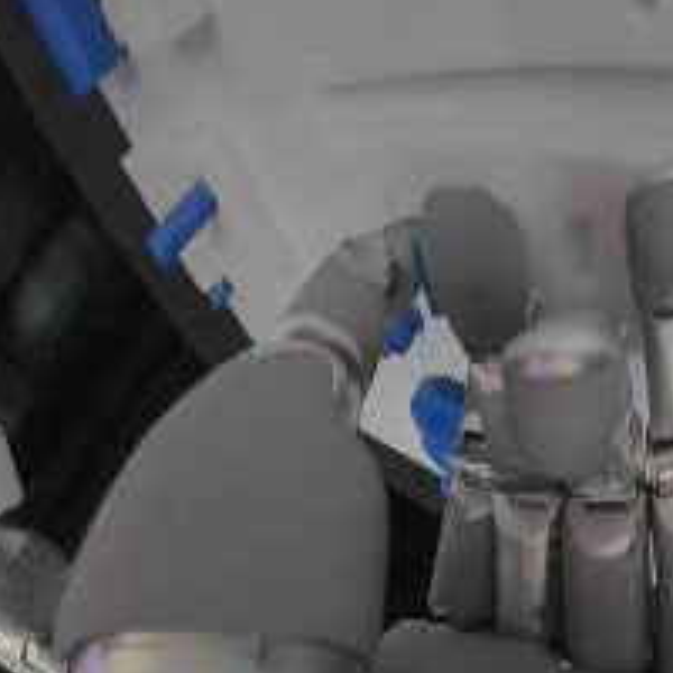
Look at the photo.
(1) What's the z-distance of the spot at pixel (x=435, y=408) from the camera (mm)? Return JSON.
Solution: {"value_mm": 206}
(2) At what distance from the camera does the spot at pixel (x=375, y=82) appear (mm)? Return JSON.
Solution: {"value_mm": 123}
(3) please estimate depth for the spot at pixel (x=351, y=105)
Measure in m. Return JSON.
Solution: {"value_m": 0.135}
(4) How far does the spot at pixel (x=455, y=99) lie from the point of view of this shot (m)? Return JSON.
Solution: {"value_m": 0.108}
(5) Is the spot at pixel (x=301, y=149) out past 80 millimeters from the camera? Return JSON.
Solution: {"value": true}
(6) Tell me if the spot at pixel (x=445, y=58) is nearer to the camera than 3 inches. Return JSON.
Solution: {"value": false}
